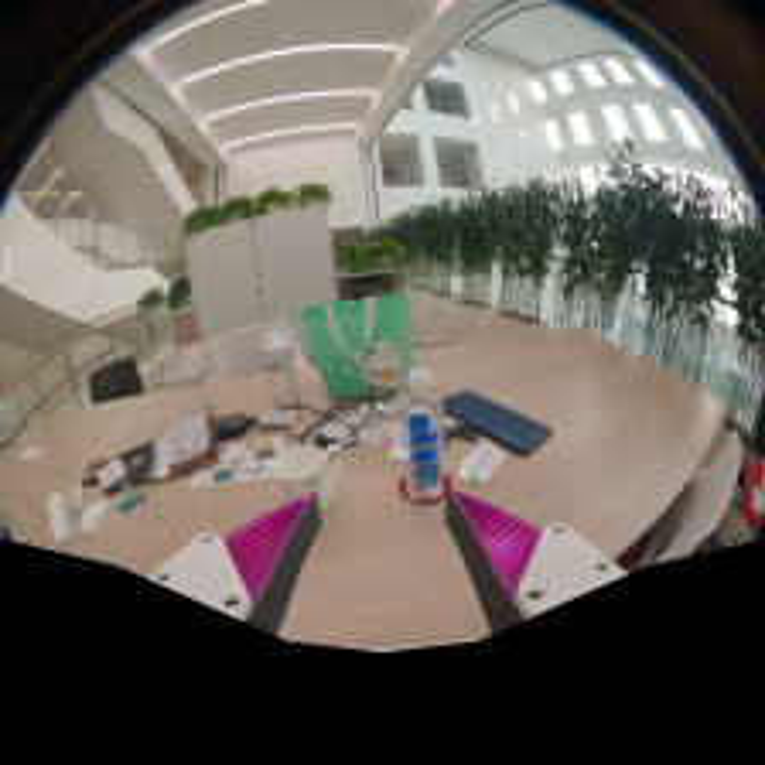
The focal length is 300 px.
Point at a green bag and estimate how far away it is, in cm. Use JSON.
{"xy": [360, 350], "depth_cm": 76.1}
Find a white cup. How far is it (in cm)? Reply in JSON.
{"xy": [302, 473], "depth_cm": 40.5}
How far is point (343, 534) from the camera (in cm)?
40.2
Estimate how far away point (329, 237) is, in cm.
274.7
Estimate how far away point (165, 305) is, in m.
2.64
